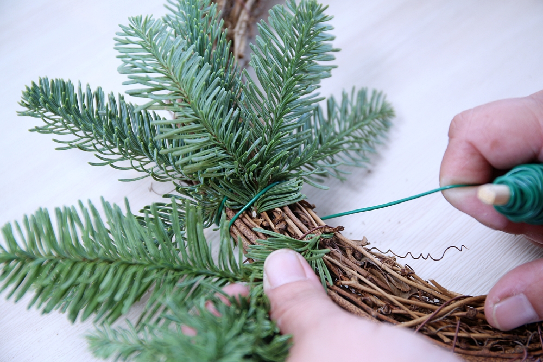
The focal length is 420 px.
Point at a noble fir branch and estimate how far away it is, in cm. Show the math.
Position in the image: (101, 126)
Edge pixels: (25, 90), (183, 175)
Apparent span = √((183 - 25)² + (175 - 90)²) = 179 px
Real span ≈ 7.6 cm
Distance from the camera = focal length · real span / apparent span = 420 · 7.6 / 179 = 17.8 cm
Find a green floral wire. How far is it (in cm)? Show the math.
Position in the image: (395, 202)
Edge pixels: (321, 219), (474, 184)
Apparent span = √((474 - 321)² + (219 - 184)²) = 157 px
Real span ≈ 7.1 cm
Distance from the camera = focal length · real span / apparent span = 420 · 7.1 / 157 = 19.0 cm
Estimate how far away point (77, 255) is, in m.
0.148
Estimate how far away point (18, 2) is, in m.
0.271
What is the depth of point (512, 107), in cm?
18.1
